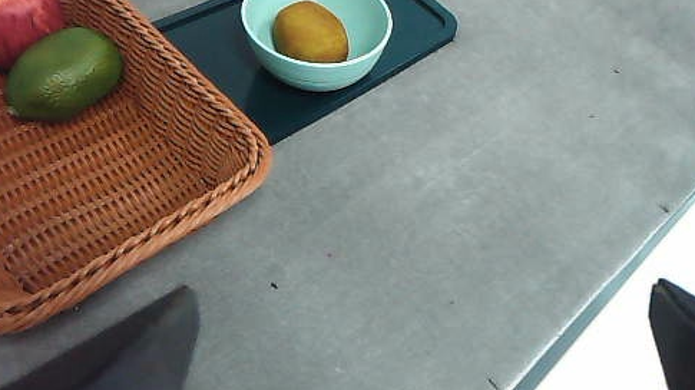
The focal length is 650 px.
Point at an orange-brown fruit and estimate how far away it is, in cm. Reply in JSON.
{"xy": [310, 30], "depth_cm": 52.8}
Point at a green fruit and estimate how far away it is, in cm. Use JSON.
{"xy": [62, 72], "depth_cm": 44.7}
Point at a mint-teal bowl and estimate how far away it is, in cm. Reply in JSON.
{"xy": [361, 60], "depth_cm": 52.0}
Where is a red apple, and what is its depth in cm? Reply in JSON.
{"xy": [10, 12], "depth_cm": 45.0}
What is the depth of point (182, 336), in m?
0.116
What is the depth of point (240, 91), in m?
0.539
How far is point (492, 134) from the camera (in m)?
0.562
